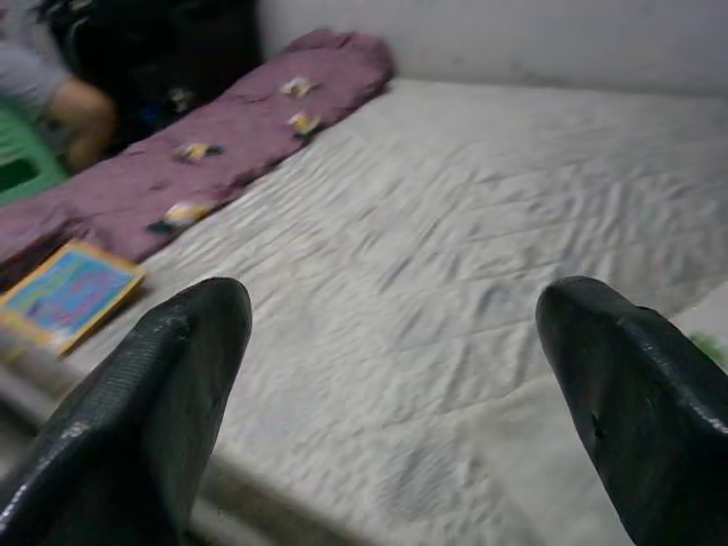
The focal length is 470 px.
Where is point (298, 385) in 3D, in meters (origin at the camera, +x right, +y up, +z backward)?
(-0.080, -0.133, -0.550)

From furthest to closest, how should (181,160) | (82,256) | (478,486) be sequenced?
(181,160) → (82,256) → (478,486)

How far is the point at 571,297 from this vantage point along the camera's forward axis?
0.088m

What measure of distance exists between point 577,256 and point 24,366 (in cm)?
81.2

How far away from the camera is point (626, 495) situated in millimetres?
72

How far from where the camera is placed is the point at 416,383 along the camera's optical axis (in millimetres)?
535

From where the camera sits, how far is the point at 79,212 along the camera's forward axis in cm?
94.9

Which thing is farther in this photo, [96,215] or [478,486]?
[96,215]

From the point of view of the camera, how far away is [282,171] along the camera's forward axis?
103.8cm

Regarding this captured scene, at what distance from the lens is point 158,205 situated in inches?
36.52

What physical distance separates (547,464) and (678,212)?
59.2 cm

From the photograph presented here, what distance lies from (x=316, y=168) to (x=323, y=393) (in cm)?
61.8

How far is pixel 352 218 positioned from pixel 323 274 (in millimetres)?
165

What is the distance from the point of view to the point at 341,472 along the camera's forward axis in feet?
1.505

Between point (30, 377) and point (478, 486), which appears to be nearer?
point (478, 486)

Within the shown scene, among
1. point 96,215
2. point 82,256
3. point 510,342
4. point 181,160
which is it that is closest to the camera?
point 510,342

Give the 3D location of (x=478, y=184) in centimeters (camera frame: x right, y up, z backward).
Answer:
(21.7, 17.1, -89.9)

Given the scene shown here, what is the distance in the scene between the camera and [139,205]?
36.76 inches

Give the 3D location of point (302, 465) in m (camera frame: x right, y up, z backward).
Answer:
(-0.065, -0.195, -0.468)

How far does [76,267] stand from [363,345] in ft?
1.645

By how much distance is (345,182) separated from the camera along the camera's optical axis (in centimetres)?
96.1

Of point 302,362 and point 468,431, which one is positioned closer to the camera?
point 468,431

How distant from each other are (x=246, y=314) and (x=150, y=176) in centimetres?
108.3
